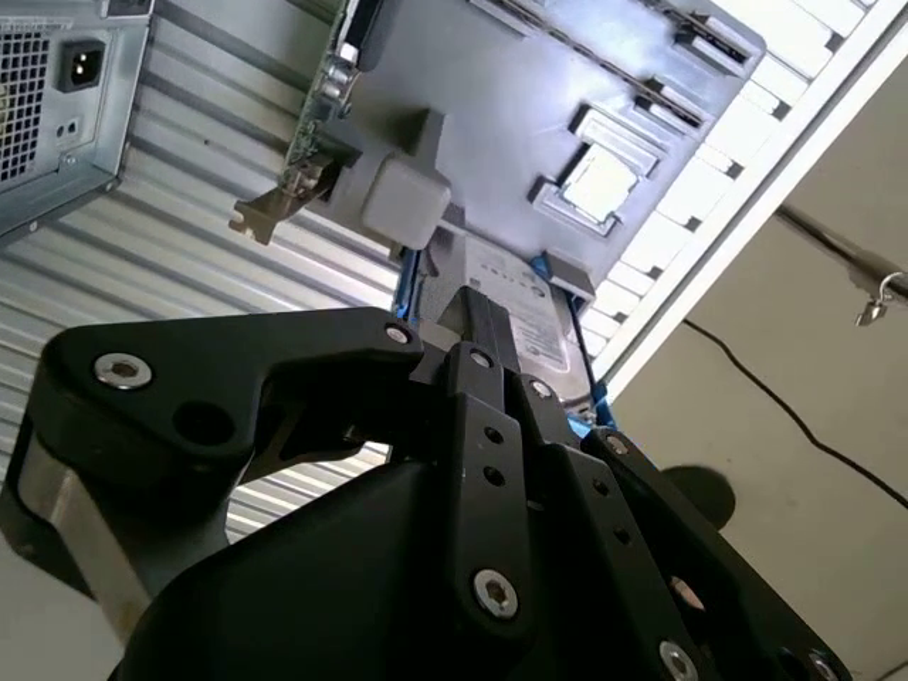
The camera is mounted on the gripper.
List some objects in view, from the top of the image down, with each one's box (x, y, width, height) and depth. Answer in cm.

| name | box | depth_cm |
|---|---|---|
| gray plastic panel | [323, 0, 442, 282] | 31.3 |
| gray plastic panel | [0, 0, 397, 539] | 32.6 |

